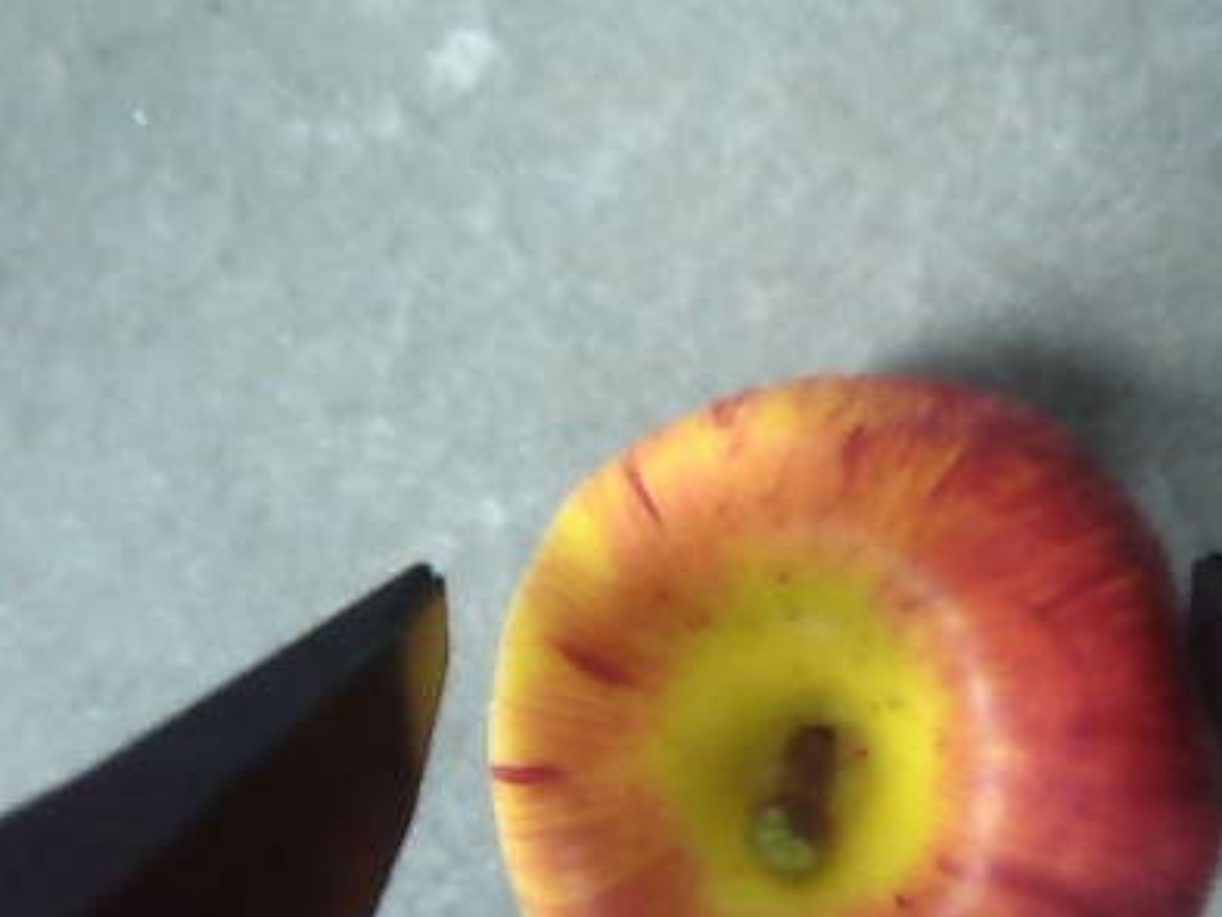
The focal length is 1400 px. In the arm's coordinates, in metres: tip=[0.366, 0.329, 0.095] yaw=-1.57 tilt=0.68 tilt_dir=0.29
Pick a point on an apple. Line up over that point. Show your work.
Apple: at (850, 747)
Going straight down, the gripper lands at: (829, 605)
Error right in the image ≈ 0.002 m
Error up in the image ≈ -0.012 m
Image right, in the arm's axes = (cos(yaw), sin(yaw)) = (cos(-1.57), sin(-1.57)) = (0.001, -1.000)
Image up, in the arm's axes = (-sin(yaw), cos(yaw)) = (1.000, 0.001)
Move = error right * image right + error up * image up = 0.002 * (0.001, -1.000) + (-0.012) * (1.000, 0.001) = (-0.012, -0.002) m
Goal = tip + move = (0.366, 0.329) + (-0.012, -0.002) = (0.354, 0.327) m
Distance to move = sqrt((-0.012)^2 + (-0.002)^2) = 0.012 m
Lined up to begin with (within 0.02 m)? 0.012 < 0.02, so yes
